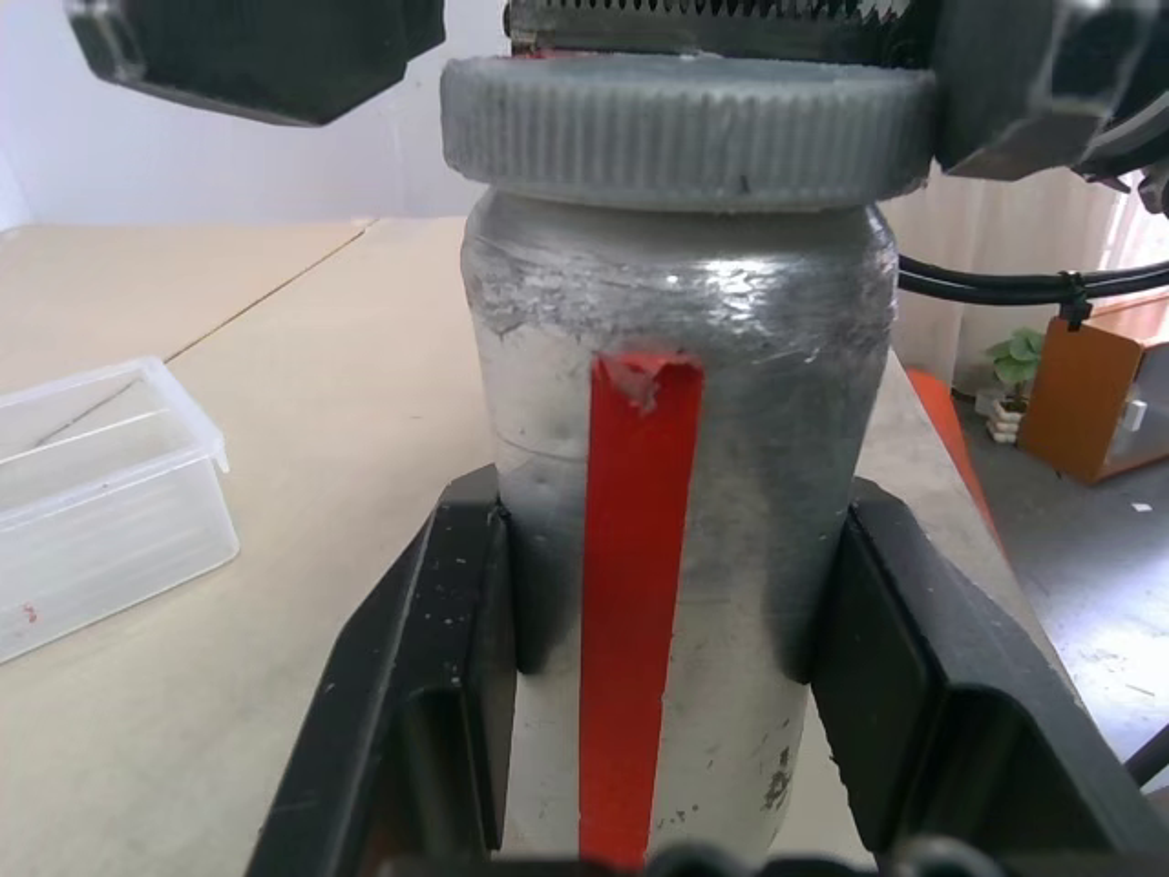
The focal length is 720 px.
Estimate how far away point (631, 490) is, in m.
0.07
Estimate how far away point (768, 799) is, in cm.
9.3
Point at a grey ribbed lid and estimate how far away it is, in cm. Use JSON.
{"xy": [640, 132], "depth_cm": 5.6}
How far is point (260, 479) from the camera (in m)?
0.27
